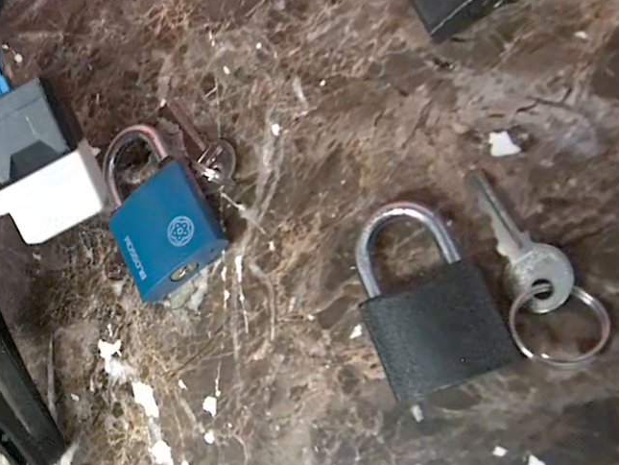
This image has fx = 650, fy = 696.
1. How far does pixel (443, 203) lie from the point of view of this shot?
Approx. 21.1 centimeters
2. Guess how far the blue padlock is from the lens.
Approx. 22.8 centimeters
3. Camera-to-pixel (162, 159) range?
Approx. 23.7 centimeters
